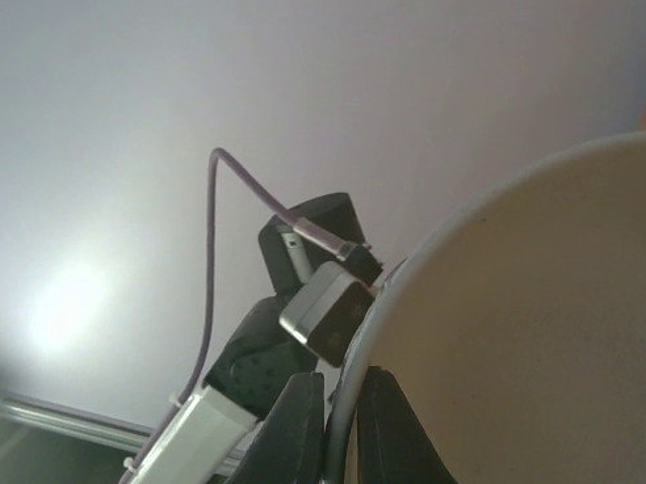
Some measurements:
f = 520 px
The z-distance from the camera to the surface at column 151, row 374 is 85.3 cm.
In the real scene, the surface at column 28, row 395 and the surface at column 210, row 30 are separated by 71.2 cm, point to point.
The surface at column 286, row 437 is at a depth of 6.7 cm.
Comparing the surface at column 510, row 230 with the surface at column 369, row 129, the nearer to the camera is the surface at column 510, row 230.
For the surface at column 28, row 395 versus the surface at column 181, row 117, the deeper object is the surface at column 28, row 395.
